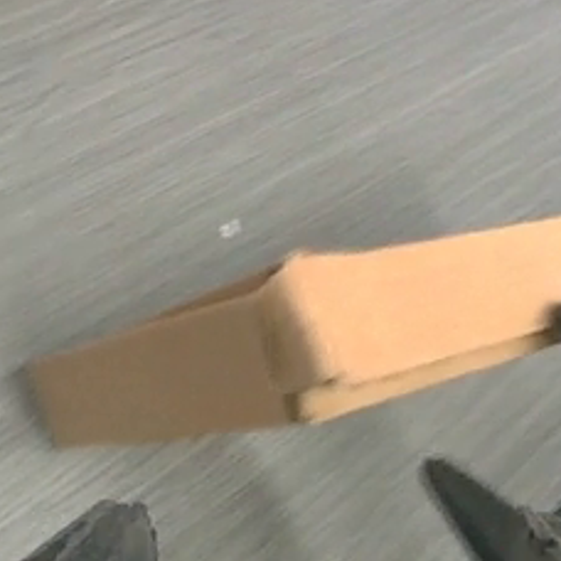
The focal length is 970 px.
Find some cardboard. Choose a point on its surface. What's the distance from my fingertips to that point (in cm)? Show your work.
Where the fingertips would meet: pixel (327, 517), depth ≈ 14.9 cm
Cardboard: pixel (316, 338), depth ≈ 20.9 cm
Forward = object depth − fingertip depth = 20.9 − 14.9 = 6.0 cm
Right of the fingertips ≈ -0.4 cm
Down from the fingertips ≈ -3.1 cm
Distance = √(forward² + right² + down²) = √(6.0² + (-0.4)² + (-3.1)²) = 6.8 cm
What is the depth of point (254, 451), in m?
0.36
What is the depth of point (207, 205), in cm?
35.9
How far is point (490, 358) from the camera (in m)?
0.25
